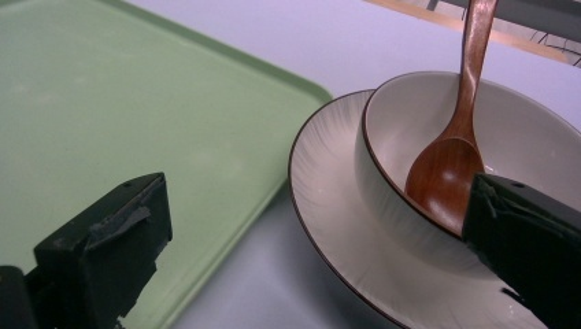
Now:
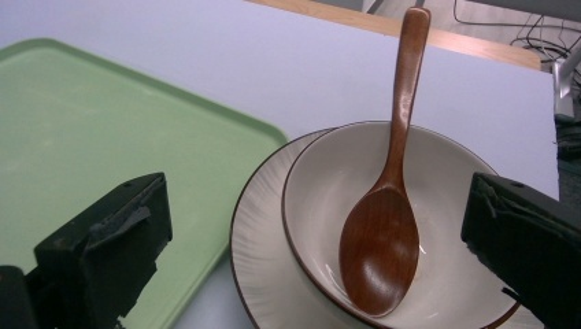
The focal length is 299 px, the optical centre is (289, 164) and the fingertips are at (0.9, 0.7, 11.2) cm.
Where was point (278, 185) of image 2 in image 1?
[327, 138]
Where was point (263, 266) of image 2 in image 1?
[318, 211]
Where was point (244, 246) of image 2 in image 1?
[301, 188]
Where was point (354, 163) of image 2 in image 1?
[416, 114]
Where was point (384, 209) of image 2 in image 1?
[451, 158]
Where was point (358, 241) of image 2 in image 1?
[422, 189]
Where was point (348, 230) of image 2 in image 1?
[413, 177]
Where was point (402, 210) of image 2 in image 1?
[470, 160]
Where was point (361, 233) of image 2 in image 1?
[425, 181]
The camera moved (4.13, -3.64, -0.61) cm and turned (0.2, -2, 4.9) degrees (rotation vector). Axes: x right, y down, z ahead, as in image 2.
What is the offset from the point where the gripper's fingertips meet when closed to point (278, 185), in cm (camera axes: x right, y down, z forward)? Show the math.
Match in image 1: (327, 138)
Lens distortion: small
Corrected for the turn = (327, 138) rotated by (-0.2, 2, -4.9) degrees = (335, 135)
Disparity in x = 335 - 278 = 57 px
Pixels from centre = 335 - 289 = 46 px
Depth = (focal length * move right - pixels from centre * move ahead) / disparity = (299 * 4.13 - 46 * (-0.61)) / 57 = (1234.87 - (-28.06)) / 57 = 1262.93 / 57 = 22.2 cm
Right of the camera = (x - centre x) * depth / focal length = (278 - 289) * 22.2 / 299 = -0.8 cm
Down from the camera = (y - centre y) * depth / focal length = (185 - 164) * 22.2 / 299 = 1.6 cm
From the fingertips = (right, down, depth) - fingertips = (-0.8, 1.6, 22.2) - (0.9, 0.7, 11.2) = (-1.7, 0.9, 11.0) cm
Between the fingers? no
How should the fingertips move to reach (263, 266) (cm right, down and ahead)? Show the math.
Match in image 1: (318, 211)
Lens distortion: small
Corrected for the turn = (318, 211) rotated by (-0.2, 2, -4.9) degrees = (333, 209)
Disparity in x = 333 - 263 = 70 px
Pixels from centre = 333 - 289 = 44 px
Depth = (focal length * move right - pixels from centre * move ahead) / disparity = (299 * 4.13 - 44 * (-0.61)) / 70 = (1234.87 - (-26.84)) / 70 = 1261.71 / 70 = 18.0 cm
Right of the camera = (x - centre x) * depth / focal length = (263 - 289) * 18.0 / 299 = -1.6 cm
Down from the camera = (y - centre y) * depth / focal length = (266 - 164) * 18.0 / 299 = 6.1 cm
From the fingertips = (right, down, depth) - fingertips = (-1.6, 6.1, 18.0) - (0.9, 0.7, 11.2) = (-2.5, 5.4, 6.8) cm
Between the fingers? no
